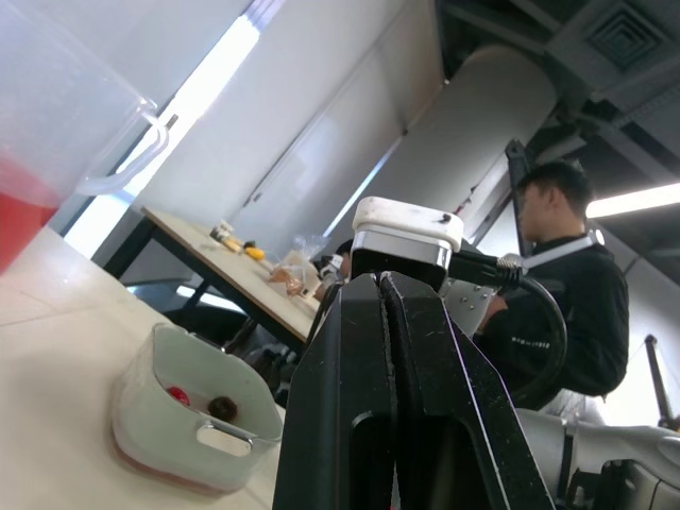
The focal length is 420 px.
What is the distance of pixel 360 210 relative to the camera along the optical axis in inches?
6.40

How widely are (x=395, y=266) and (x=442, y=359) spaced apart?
0.323ft

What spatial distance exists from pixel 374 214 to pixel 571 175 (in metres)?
1.087

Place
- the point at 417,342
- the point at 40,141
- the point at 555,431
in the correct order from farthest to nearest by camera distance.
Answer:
the point at 40,141 > the point at 555,431 > the point at 417,342

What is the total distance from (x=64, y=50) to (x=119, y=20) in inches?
27.39

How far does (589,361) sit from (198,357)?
846 millimetres

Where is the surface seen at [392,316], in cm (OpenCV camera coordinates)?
(0.8, 1.0, 7.3)

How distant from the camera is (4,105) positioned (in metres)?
0.380

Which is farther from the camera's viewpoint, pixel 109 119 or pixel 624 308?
pixel 624 308

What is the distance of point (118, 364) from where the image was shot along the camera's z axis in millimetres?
460

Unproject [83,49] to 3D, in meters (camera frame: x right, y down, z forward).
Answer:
(-0.255, -0.203, 0.403)

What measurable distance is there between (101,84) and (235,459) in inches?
15.77

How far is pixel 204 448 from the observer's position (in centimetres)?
35.7

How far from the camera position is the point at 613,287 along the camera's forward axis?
0.951m

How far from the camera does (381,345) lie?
6.5cm

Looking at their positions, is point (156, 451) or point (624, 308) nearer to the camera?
point (156, 451)

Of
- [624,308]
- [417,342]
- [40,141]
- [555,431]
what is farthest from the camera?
[624,308]

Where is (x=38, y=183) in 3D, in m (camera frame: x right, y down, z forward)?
(-0.313, -0.075, 0.422)

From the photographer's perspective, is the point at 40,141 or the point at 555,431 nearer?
the point at 555,431

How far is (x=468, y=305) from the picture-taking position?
0.863ft

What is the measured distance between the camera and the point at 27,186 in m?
0.413

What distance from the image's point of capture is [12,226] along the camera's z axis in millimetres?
421

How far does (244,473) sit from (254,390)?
104 mm
